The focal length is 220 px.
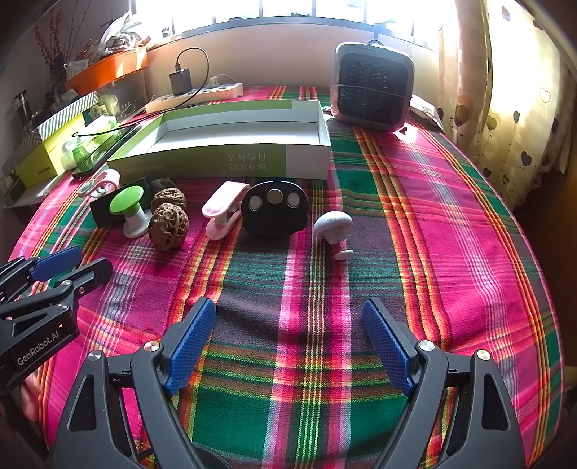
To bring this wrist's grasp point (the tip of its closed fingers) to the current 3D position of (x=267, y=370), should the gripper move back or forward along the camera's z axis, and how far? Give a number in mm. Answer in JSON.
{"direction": "back", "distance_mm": 30}

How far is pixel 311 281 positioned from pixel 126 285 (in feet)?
0.43

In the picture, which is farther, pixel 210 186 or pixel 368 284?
pixel 210 186

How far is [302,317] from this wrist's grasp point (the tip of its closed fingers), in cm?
1.4

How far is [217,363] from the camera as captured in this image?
100 mm

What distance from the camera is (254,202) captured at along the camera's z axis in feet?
0.50

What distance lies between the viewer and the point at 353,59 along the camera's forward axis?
8.34 inches

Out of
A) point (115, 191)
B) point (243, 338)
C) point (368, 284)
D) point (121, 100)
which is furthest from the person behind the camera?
point (121, 100)

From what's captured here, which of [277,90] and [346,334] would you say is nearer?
[346,334]

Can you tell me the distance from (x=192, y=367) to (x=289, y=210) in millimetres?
113

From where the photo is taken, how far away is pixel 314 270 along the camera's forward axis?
13.8 cm

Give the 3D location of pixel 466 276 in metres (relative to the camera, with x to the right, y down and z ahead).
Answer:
(0.140, 0.027, 0.130)

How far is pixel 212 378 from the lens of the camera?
3.70 inches

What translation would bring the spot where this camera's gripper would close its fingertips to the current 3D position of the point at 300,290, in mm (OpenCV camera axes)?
(7, -8, 0)

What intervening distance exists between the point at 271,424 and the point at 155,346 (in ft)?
0.21

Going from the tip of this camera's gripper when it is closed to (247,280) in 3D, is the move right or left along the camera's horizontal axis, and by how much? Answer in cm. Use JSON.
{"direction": "left", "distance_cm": 2.5}

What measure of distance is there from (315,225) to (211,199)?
7.3 centimetres

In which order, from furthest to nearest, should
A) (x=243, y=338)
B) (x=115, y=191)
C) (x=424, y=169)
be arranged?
(x=424, y=169) → (x=115, y=191) → (x=243, y=338)

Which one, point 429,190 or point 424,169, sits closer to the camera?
point 429,190

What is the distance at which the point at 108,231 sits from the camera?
16.1cm

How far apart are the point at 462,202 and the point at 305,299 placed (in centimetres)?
20.8

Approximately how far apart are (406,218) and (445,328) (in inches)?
3.82

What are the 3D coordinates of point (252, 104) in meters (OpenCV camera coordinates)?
(-0.049, -0.194, 0.267)

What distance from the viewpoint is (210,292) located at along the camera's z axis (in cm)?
12.7

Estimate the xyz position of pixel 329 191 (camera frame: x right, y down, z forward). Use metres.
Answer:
(0.037, -0.044, 0.187)

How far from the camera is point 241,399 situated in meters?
0.09

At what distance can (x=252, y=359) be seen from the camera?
0.336ft
